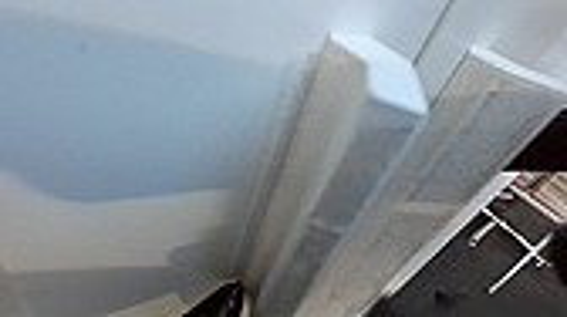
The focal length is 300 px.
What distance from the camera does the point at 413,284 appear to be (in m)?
1.374
